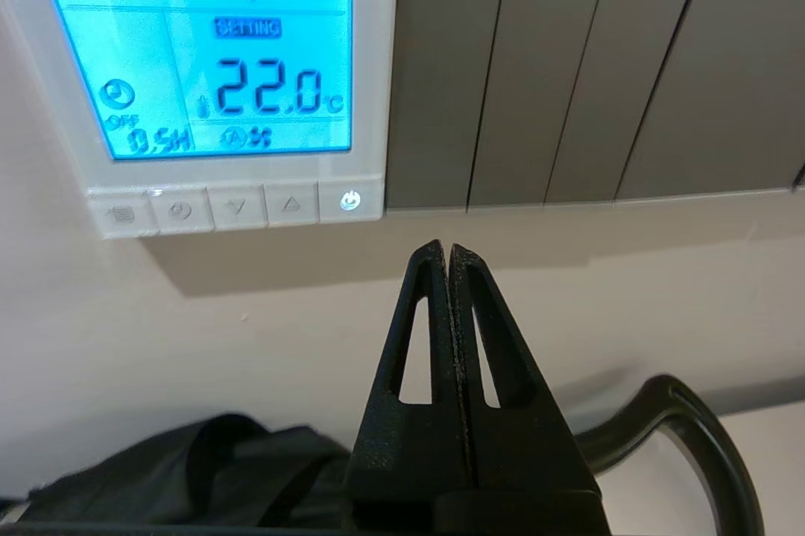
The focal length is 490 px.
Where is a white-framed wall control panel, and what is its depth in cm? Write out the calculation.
Location: (369, 90)
Endpoints: (52, 119), (388, 119)
Size in pixels = 388 - 52 = 336 px
True size ≈ 8.6 cm
Distance from the camera = focal length * true size / size in pixels = 490 * 8.6 / 336 = 12.5 cm
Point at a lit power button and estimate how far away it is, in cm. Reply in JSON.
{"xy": [351, 199], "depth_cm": 15.4}
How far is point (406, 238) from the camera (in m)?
0.19
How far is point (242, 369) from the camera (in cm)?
22.3
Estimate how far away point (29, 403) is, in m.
0.21
